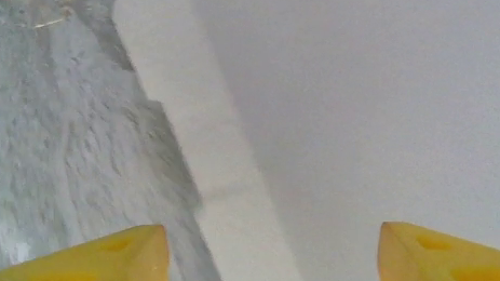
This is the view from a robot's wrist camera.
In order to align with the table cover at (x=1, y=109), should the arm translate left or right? left
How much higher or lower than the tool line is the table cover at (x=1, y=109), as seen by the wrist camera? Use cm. 0.9 cm up
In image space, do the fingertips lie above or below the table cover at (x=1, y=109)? below
